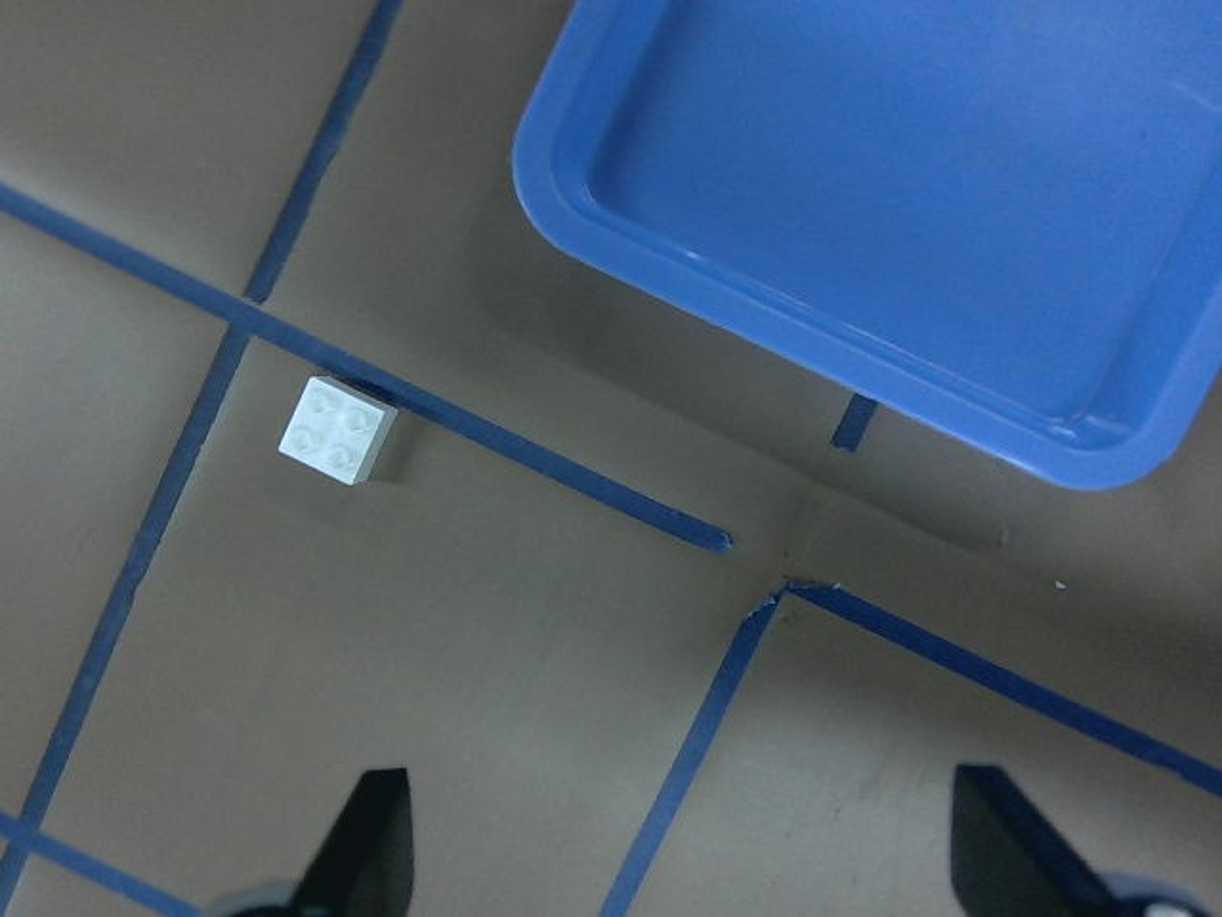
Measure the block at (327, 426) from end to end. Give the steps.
Actual size ≈ 3.2 cm
Opposite edges: (295, 411), (378, 450)
Size in the image = √((378 − 295)² + (450 − 411)²) = 92 px
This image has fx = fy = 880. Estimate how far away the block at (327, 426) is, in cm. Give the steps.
Distance from the camera = focal length × actual size / size in the image = 880 × 3.2 / 92 = 30.6 cm
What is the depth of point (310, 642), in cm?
33.2
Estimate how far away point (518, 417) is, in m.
0.327
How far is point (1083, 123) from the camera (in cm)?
31.8
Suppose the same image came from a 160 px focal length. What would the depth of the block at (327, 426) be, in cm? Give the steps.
Distance from the camera = focal length × actual size / size in the image = 160 × 3.2 / 92 = 5.6 cm
